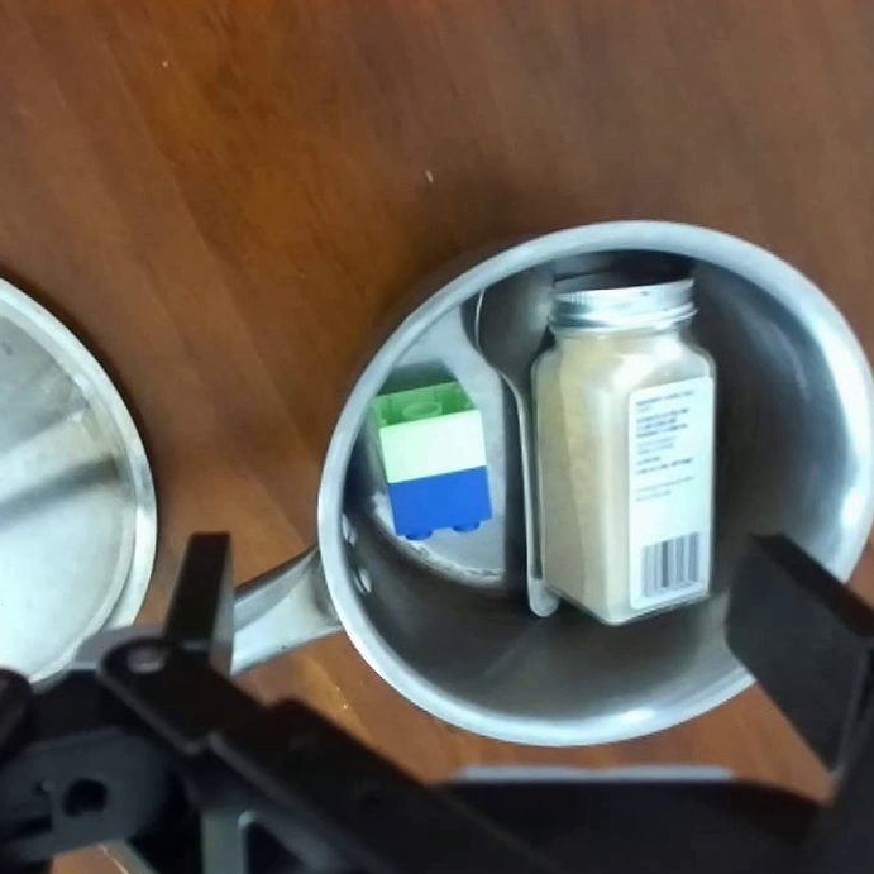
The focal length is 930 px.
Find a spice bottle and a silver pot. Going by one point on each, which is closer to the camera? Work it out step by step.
Spice bottle: at (621, 468), depth ≈ 27.4 cm
Silver pot: at (861, 416), depth ≈ 24.9 cm
Comparison: 24.9 < 27.4
Closer: silver pot
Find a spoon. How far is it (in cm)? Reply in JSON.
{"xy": [523, 482], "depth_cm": 31.1}
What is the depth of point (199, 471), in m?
0.328
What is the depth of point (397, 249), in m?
0.305
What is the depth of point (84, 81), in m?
0.282
